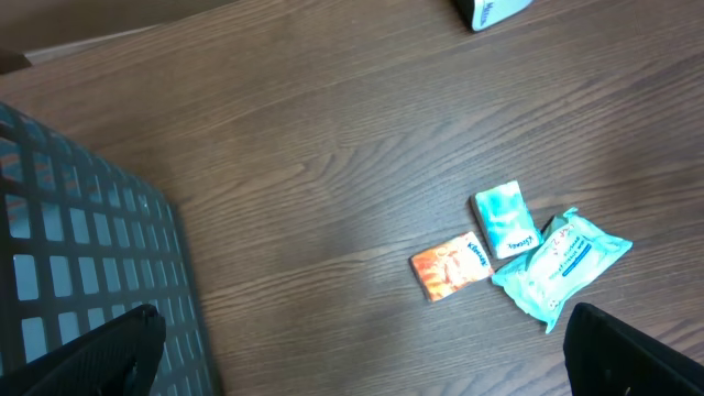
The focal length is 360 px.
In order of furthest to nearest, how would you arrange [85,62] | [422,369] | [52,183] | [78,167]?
[85,62] > [422,369] > [78,167] > [52,183]

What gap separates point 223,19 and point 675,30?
57.1 cm

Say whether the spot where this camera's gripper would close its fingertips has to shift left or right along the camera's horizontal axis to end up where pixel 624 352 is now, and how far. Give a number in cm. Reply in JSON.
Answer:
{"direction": "right", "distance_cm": 5.4}

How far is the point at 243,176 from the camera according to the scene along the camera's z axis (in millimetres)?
448

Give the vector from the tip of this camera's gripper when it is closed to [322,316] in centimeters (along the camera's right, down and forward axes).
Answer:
(-3.4, 10.1, 31.5)

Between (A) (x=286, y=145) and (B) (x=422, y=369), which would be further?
(A) (x=286, y=145)

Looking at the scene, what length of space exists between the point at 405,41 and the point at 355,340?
372 millimetres

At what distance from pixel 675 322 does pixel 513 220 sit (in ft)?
0.666

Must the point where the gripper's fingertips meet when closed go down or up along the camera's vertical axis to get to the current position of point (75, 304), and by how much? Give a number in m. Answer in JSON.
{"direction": "down", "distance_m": 0.032}

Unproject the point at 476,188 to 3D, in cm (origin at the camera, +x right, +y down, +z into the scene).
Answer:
(14.4, -1.2, 41.7)

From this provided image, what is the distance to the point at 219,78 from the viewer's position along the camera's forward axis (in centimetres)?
47.4

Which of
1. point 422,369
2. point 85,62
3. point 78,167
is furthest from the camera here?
point 85,62

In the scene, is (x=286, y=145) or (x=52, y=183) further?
(x=286, y=145)

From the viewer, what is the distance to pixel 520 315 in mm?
390

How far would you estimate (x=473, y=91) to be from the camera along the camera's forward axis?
17.21 inches

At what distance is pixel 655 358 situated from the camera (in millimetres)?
63

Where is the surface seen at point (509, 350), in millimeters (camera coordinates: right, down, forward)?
(170, 164, 385)

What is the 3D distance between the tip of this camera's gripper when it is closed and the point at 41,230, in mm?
221

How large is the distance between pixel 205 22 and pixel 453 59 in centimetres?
34.2

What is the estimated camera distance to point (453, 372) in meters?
0.387

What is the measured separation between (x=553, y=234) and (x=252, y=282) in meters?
0.340

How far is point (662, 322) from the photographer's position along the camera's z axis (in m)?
0.375

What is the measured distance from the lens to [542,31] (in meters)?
0.441

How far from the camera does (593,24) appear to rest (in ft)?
1.432

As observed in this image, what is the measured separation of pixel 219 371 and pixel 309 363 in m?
0.107

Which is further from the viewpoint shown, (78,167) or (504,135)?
(504,135)

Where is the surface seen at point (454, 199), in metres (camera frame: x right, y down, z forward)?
(0.118, 0.001, 0.417)
